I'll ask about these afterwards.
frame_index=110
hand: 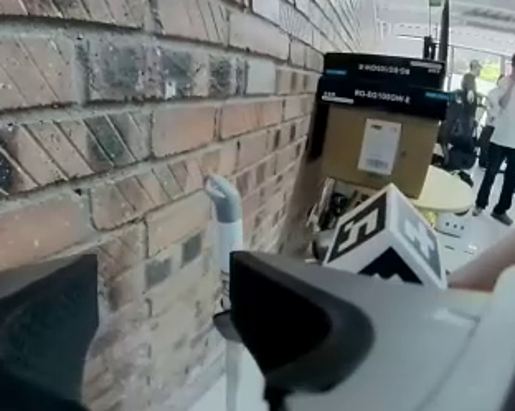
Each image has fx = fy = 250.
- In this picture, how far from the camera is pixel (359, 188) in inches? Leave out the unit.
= 31.8
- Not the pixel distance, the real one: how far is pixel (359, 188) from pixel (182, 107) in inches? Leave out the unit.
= 27.2
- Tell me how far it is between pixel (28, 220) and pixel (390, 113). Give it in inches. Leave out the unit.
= 31.9
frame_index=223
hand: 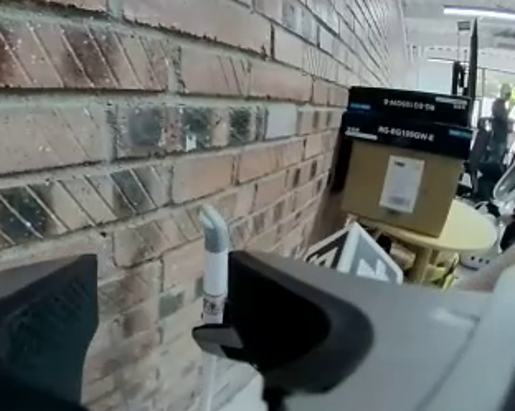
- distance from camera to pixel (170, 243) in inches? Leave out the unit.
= 11.2
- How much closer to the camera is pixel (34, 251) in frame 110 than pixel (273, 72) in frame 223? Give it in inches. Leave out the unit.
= 7.9
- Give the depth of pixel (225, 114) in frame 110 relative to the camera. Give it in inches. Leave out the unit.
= 12.3
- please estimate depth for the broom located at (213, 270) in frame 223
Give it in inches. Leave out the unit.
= 10.2
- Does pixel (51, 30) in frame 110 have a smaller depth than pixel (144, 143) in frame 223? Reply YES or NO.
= YES
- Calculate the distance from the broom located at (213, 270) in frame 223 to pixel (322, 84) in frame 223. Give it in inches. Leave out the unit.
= 18.6
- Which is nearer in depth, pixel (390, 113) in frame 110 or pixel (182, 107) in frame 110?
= pixel (182, 107) in frame 110
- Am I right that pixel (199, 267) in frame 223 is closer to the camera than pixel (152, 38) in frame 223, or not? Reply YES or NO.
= NO
